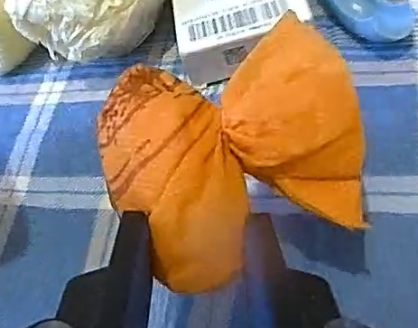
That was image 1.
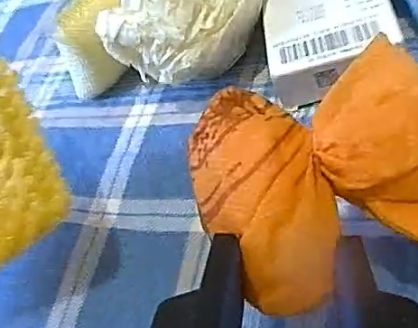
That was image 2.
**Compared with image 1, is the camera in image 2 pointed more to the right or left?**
left

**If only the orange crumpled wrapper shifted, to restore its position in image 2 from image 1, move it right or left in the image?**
right

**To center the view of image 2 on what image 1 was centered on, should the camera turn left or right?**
right

